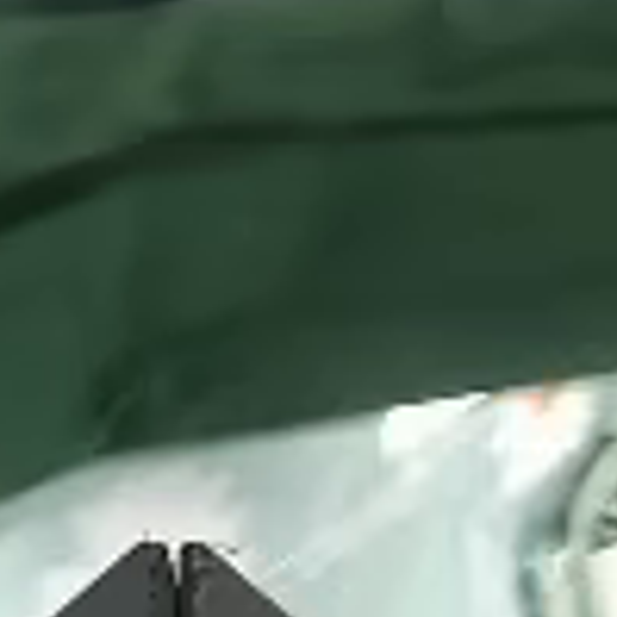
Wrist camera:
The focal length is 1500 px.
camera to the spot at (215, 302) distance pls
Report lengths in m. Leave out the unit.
0.431
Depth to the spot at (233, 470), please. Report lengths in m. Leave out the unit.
0.487
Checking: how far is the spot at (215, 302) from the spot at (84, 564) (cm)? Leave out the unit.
8.4
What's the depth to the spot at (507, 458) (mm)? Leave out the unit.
673
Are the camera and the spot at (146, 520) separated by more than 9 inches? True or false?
True
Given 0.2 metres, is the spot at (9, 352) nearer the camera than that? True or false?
False
